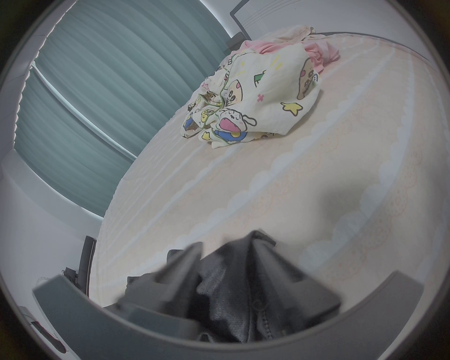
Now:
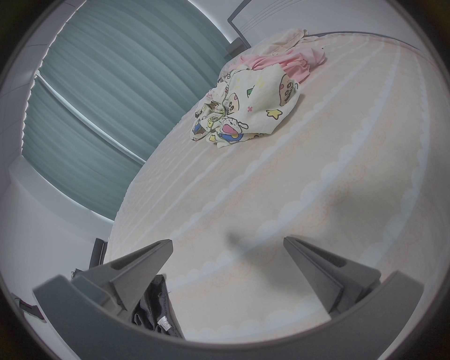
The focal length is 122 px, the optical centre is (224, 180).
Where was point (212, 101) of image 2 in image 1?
[208, 92]
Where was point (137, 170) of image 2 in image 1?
[128, 166]
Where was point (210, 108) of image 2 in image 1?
[205, 99]
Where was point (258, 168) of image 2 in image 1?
[268, 182]
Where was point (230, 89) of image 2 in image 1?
[230, 76]
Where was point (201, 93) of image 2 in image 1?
[197, 88]
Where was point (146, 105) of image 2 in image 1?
[139, 98]
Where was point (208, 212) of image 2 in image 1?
[197, 238]
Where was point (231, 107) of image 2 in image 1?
[232, 97]
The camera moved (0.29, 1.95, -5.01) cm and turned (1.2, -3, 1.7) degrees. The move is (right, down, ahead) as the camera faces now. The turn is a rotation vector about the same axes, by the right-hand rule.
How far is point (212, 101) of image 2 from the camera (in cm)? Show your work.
Match in image 1: (208, 92)
Lens distortion: too large to triangulate
Depth ≈ 28.6 cm
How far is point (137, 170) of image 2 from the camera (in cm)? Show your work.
Match in image 1: (128, 166)
Lens distortion: too large to triangulate
Depth ≈ 148.4 cm
